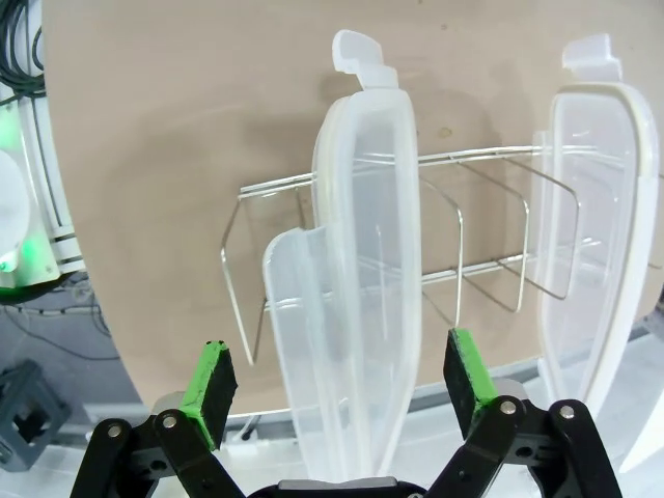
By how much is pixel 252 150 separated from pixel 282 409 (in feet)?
0.74

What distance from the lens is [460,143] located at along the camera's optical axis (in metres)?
0.26

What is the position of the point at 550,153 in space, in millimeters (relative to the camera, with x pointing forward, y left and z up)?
(264, -177, 84)

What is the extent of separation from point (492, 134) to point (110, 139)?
278mm

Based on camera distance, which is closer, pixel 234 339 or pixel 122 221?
pixel 122 221

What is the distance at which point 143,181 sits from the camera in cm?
24.1

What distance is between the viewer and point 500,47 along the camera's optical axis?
0.753 feet

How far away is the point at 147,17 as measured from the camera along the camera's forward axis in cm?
19.7

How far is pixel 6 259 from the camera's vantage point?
35.7 centimetres

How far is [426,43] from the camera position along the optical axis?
0.23 m

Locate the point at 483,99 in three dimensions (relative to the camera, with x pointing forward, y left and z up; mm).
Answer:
(244, -111, 115)

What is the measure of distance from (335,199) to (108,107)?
213mm

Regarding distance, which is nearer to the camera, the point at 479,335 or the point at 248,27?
the point at 248,27

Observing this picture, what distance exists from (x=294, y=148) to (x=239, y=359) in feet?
0.57

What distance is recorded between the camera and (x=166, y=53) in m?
0.21

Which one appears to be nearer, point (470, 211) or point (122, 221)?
point (122, 221)

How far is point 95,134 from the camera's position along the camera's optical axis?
223mm
